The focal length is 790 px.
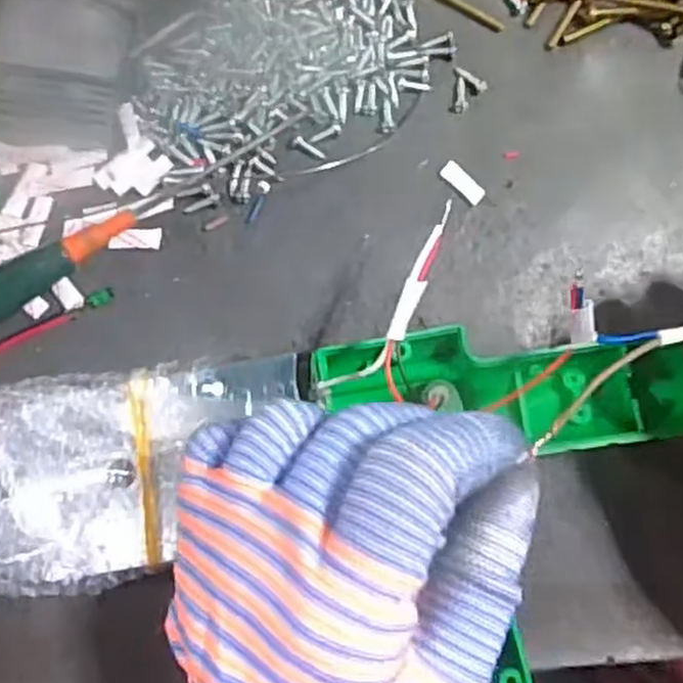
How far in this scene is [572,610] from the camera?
0.288 metres

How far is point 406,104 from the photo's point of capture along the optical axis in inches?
11.84

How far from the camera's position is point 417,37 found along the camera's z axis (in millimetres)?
303

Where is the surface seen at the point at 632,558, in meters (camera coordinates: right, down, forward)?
(0.104, 0.076, 0.290)

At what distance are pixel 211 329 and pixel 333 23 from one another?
0.420ft

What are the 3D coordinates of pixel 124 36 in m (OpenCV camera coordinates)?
(-0.083, -0.118, 0.297)

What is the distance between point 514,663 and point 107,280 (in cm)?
19.1

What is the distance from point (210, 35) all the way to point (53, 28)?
0.192 feet

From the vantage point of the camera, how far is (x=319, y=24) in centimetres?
30.0

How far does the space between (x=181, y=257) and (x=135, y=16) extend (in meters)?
0.095

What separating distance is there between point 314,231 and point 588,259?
10.5 centimetres

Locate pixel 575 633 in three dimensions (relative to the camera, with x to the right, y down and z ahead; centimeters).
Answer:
(8.2, 10.1, 28.7)

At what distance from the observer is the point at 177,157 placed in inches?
11.69

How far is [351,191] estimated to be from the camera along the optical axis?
29.9 centimetres

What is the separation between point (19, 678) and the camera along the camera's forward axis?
0.287 meters

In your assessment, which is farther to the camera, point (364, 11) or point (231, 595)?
point (364, 11)

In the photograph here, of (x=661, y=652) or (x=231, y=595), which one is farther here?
(x=661, y=652)

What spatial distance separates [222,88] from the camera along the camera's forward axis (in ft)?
0.981

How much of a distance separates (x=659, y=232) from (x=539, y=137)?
0.193ft

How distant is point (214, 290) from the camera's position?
297mm
